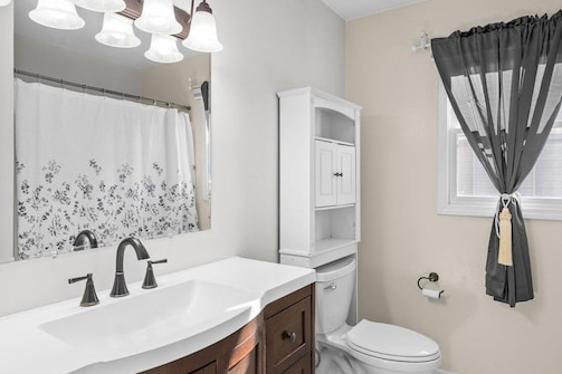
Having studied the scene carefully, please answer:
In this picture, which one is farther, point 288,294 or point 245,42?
point 245,42

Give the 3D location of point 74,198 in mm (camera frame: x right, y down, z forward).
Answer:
(-687, 37, 1272)

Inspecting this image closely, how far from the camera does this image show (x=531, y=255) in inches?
86.2

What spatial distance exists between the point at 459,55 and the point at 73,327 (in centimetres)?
245

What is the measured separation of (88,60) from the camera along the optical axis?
132cm

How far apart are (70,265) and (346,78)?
90.6 inches

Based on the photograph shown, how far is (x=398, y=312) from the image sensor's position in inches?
105

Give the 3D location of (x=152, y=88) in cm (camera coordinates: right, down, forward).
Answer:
(-52, -40, 152)

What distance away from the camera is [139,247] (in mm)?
1247

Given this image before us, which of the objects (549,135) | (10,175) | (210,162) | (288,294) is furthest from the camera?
(549,135)

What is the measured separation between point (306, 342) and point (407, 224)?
4.43ft

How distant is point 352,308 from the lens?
2503 mm

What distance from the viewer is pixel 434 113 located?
8.20ft

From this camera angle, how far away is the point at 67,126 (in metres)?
1.25

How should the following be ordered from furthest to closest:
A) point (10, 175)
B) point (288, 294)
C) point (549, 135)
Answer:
point (549, 135)
point (288, 294)
point (10, 175)

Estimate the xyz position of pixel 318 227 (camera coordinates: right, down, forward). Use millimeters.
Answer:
(258, 270, 2531)

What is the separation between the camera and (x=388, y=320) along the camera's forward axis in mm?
2700

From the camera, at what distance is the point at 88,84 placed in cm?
132

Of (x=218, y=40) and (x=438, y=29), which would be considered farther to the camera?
(x=438, y=29)

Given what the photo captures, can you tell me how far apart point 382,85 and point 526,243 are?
54.8 inches

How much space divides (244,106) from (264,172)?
37 cm

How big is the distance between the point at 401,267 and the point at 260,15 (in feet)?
6.21
